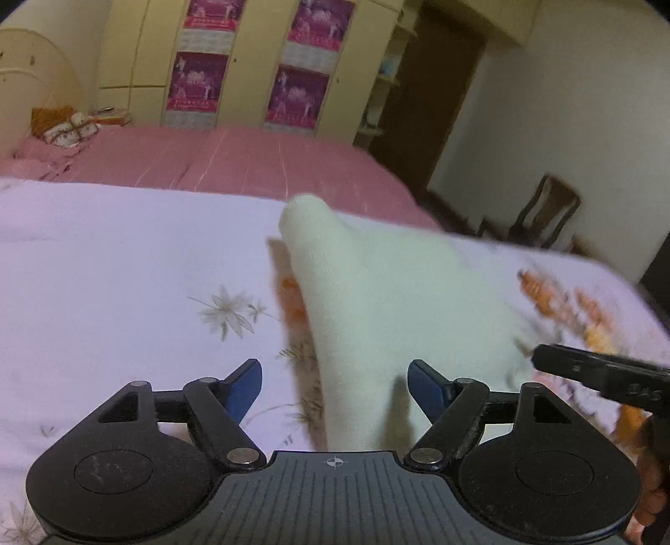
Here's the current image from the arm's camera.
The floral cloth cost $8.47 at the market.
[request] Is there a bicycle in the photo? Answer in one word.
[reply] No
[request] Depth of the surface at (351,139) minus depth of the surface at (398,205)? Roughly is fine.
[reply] approximately 78 centimetres
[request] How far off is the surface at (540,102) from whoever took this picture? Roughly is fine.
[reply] approximately 188 centimetres
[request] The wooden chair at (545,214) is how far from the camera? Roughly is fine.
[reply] approximately 196 centimetres
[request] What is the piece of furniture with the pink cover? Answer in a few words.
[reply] A bed
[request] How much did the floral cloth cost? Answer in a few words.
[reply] $8.47
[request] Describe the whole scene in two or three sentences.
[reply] A black gripper with blue parts faces a smooth, pale greenish-white raised shape on a white surface with a floral pattern. Behind it is a room with a pink-covered bed, cream cupboards with posters on them, and a dark chair near a plain wall.
